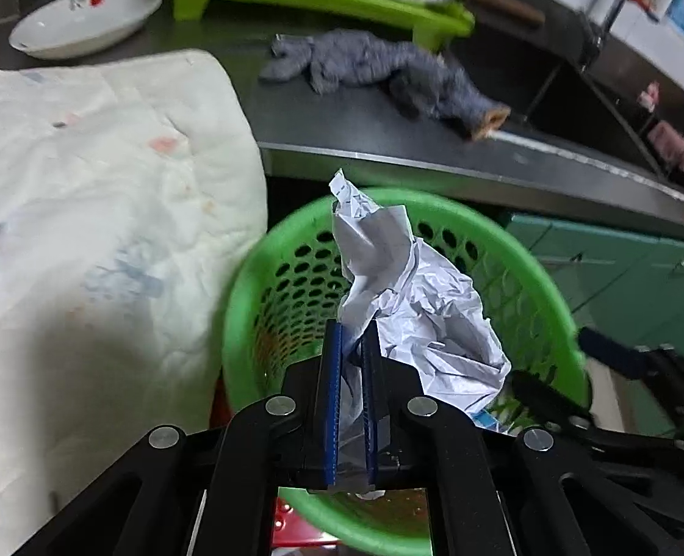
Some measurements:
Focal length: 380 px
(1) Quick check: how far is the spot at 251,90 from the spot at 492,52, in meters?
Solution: 0.603
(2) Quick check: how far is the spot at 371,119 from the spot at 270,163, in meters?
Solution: 0.097
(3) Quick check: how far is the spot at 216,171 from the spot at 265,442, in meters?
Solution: 0.210
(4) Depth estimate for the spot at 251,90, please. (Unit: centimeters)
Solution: 28.2
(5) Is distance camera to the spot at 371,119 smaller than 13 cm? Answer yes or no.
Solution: No.
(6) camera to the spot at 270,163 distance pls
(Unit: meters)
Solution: 0.267
